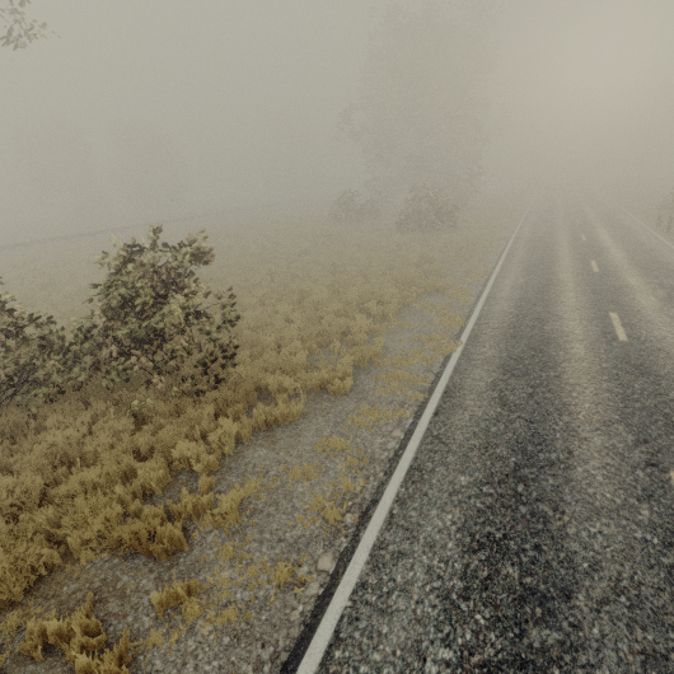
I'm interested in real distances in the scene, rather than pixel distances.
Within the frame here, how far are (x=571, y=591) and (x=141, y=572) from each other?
5049mm

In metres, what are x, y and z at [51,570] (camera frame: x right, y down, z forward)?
(-3.82, 3.11, 5.29)

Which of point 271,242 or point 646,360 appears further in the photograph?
point 271,242

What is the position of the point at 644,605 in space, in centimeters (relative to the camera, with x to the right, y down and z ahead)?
(312, 274, 438)

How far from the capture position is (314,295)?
15092 mm

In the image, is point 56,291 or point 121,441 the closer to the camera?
point 121,441

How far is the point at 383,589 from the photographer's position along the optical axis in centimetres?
468

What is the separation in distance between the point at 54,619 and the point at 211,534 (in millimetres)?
1907

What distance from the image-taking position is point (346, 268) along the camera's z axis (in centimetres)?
1943

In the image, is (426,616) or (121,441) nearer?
(426,616)

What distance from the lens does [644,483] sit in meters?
5.95

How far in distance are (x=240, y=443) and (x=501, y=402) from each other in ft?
16.7

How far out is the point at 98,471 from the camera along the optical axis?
643 cm

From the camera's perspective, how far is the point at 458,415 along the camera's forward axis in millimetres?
7835

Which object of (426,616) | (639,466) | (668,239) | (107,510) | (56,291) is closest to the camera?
(426,616)

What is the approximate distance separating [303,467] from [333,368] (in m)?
3.74

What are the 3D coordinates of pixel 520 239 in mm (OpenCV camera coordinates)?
(10788, -5788, 24550)

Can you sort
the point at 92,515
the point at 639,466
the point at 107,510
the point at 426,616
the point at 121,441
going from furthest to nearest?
the point at 121,441, the point at 639,466, the point at 92,515, the point at 107,510, the point at 426,616

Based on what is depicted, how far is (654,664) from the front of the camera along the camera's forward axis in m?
3.89

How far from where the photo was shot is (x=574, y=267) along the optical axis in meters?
17.4

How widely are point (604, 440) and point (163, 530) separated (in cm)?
687

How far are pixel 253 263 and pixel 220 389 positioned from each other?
46.1 ft

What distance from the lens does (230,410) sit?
8.52 meters
